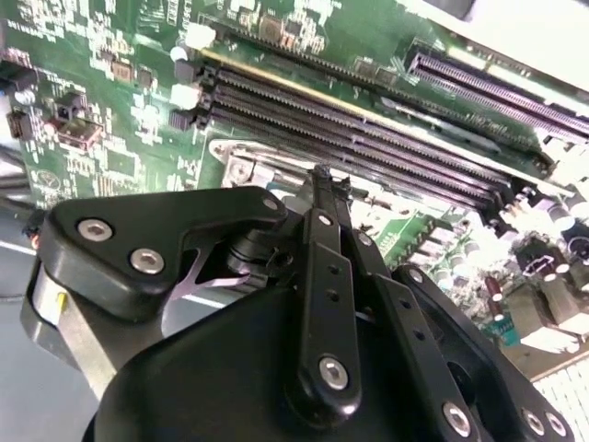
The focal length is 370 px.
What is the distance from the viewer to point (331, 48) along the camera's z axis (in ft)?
0.433

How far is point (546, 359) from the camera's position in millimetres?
207

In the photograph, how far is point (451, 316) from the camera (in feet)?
0.338

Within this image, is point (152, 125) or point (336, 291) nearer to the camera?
point (336, 291)

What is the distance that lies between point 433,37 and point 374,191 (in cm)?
7.0

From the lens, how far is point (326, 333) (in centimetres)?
6.9

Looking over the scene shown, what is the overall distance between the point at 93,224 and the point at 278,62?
0.080 meters

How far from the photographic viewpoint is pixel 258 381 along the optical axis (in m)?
0.063

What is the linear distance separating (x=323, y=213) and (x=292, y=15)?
0.070m

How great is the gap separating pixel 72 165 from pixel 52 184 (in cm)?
2.3

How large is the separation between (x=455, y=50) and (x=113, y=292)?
5.11 inches

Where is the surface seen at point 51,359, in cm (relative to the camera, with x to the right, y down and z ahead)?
(-13.1, 7.6, 19.5)

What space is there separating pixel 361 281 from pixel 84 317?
0.068 m

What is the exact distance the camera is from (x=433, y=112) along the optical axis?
0.141 meters

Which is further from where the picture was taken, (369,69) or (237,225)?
(369,69)

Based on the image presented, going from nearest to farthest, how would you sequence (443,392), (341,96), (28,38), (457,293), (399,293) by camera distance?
(443,392) < (399,293) < (341,96) < (28,38) < (457,293)

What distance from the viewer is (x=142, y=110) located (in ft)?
0.520

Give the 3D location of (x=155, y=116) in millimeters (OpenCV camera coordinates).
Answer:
(-60, -45, 160)

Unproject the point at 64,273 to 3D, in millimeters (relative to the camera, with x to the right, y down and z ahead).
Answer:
(-43, 10, 69)

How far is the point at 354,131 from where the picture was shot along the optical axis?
0.498 feet

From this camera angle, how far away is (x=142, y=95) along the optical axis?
0.504 ft

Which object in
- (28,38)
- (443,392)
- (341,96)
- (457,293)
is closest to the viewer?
(443,392)

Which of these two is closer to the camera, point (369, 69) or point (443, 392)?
point (443, 392)
